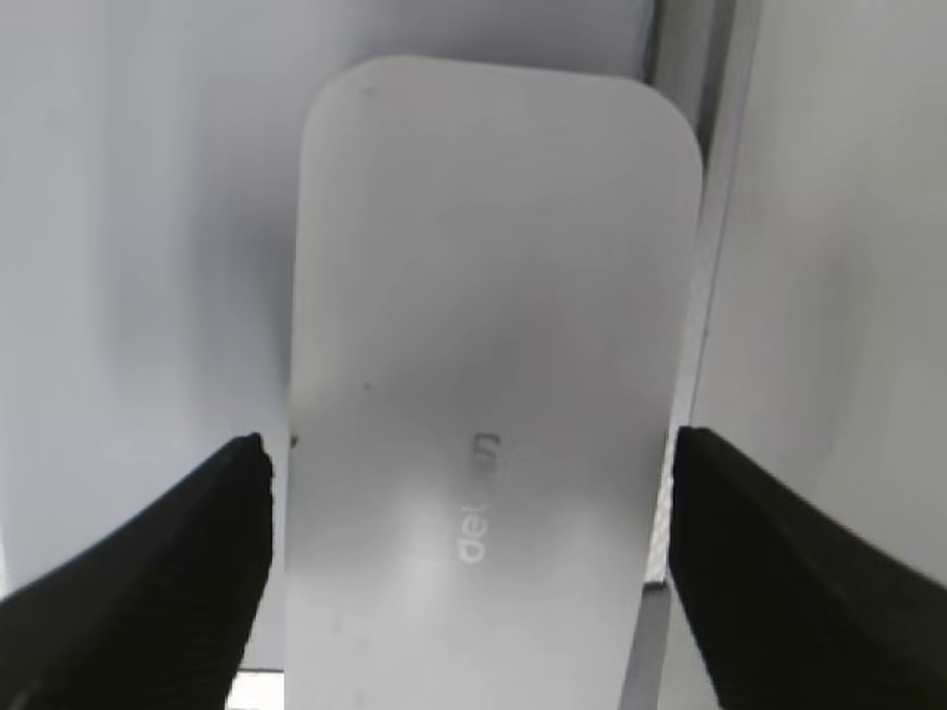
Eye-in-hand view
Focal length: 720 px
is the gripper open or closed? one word Open
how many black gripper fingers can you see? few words Two fingers
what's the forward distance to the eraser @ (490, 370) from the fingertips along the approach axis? Approximately 0.9cm.
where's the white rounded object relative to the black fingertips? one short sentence The white rounded object is between the black fingertips.
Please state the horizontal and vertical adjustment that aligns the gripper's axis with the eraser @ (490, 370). Right by 0.4cm and up by 1.6cm.
